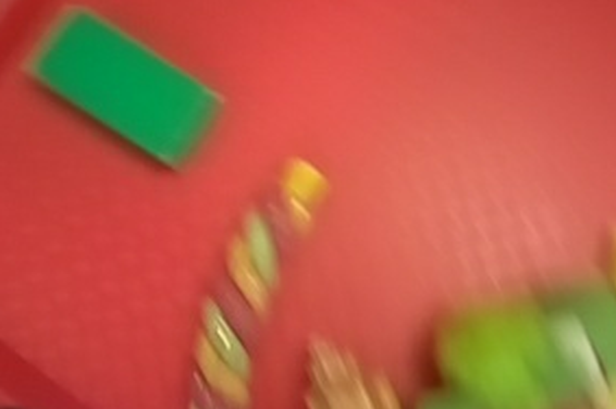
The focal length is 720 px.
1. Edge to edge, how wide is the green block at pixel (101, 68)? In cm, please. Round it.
Probably around 3cm.
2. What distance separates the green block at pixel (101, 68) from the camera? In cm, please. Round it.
Depth: 24cm.
